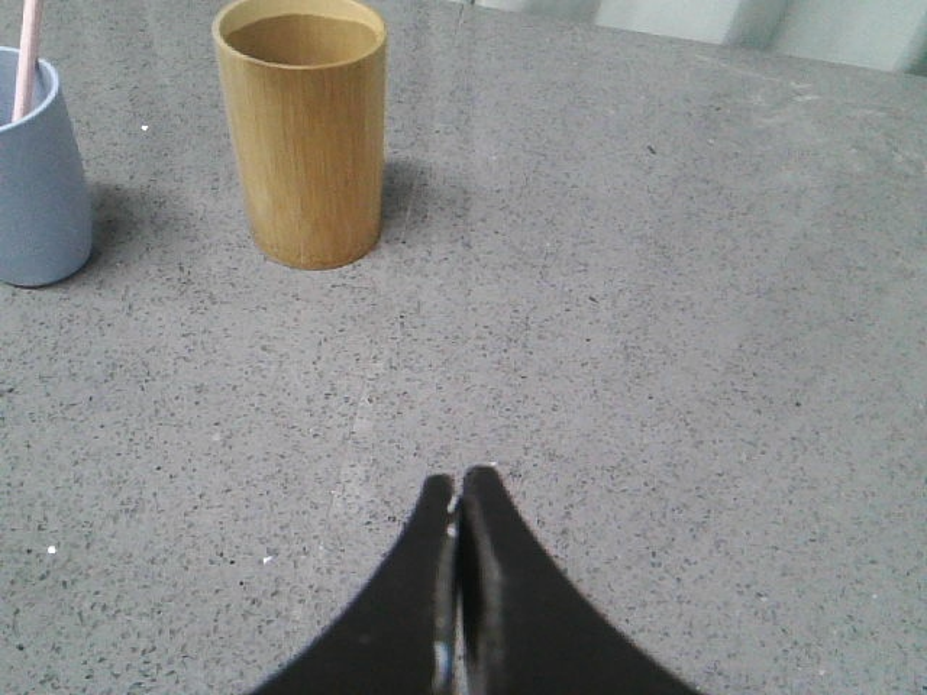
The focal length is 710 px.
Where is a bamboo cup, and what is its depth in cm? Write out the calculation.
Pixel: (336, 93)
Edges: (232, 134), (383, 134)
Size in the image = 383 - 232 = 151 px
Real size ≈ 7.8 cm
Distance from the camera = focal length × real size / size in the image = 710 × 7.8 / 151 = 36.7 cm
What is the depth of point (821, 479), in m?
0.360
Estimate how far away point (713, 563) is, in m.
0.324
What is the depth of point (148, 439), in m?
0.336
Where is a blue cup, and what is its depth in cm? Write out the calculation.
Pixel: (47, 230)
Edges: (46, 62), (46, 284)
Size in the image = 284 - 62 = 222 px
Real size ≈ 11.4 cm
Distance from the camera = focal length × real size / size in the image = 710 × 11.4 / 222 = 36.5 cm
